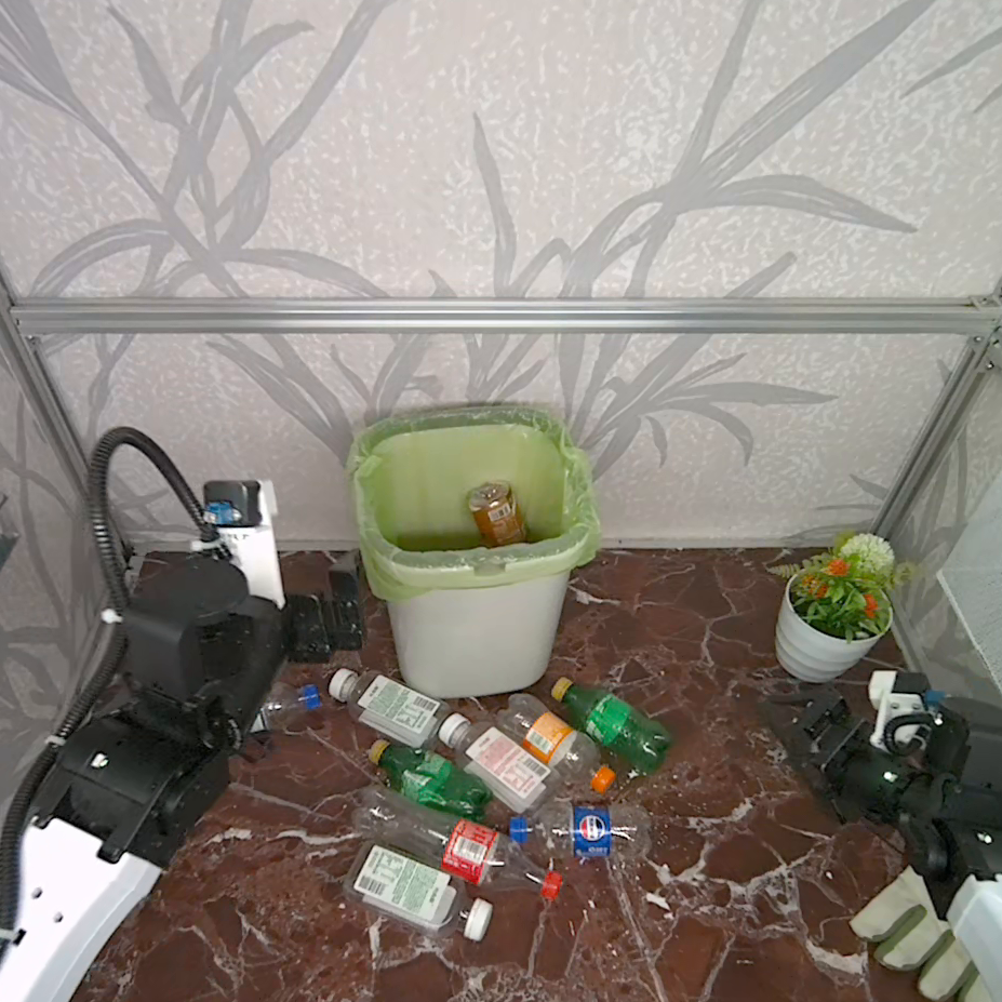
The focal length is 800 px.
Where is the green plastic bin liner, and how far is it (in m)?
(413, 481), 1.024 m
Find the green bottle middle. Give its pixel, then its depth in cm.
(429, 780), 93.9 cm
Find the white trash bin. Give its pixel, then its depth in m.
(473, 641), 1.011 m
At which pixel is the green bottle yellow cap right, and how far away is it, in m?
(632, 740), 0.962 m
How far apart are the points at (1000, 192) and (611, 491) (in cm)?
57.0
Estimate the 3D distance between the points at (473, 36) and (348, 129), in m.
0.154
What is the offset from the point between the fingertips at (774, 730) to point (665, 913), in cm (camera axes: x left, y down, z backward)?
9.7, 21.2, -6.1
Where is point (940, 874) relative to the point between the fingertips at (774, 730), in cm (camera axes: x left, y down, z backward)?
-3.4, 7.5, 23.0
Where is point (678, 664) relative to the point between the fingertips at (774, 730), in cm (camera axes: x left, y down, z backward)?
2.3, -5.1, -28.6
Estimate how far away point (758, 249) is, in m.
0.938
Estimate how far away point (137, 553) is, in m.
1.257
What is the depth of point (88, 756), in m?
0.456
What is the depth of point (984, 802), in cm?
62.0
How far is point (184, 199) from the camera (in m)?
0.883
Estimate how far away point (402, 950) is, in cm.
85.6
